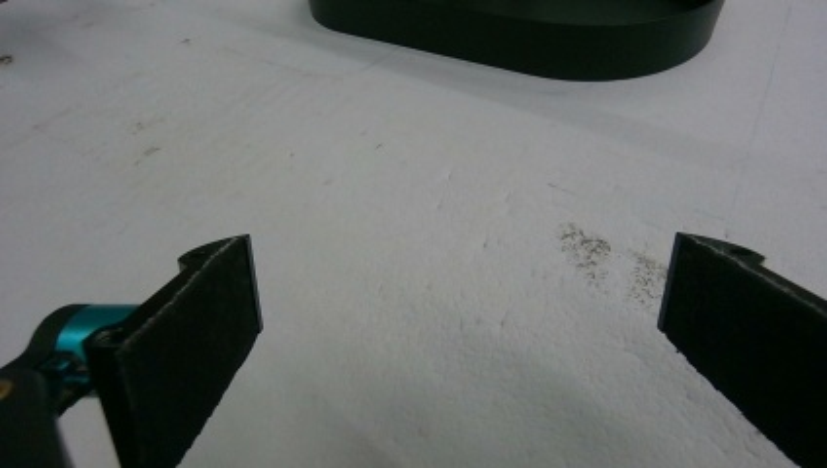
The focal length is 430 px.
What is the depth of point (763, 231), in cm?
15.1
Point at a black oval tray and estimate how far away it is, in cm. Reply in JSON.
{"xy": [570, 39], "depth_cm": 21.4}
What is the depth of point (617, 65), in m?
0.219
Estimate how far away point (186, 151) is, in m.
0.225
